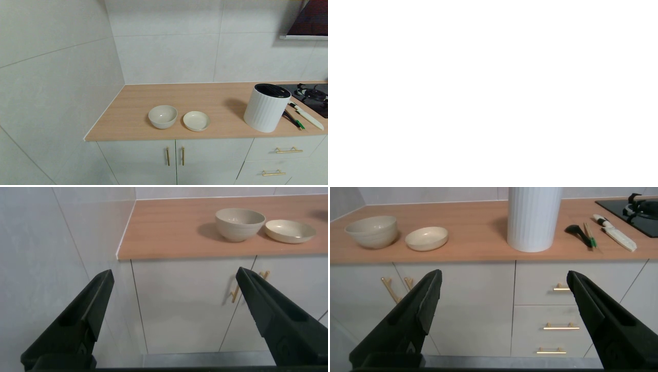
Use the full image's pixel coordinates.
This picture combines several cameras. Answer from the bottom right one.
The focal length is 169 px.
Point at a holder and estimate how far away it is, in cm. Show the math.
Pixel: (534, 218)
Endpoints: (508, 218), (557, 220)
Apparent size = sqrt((557 - 508)^2 + (220 - 218)^2) = 49 px
Physical size ≈ 13.1 cm
Distance = focal length * physical size / apparent size = 169 * 13.1 / 49 = 45.2 cm
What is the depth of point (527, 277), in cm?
54.4
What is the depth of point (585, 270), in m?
0.527
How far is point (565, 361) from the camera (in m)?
0.961
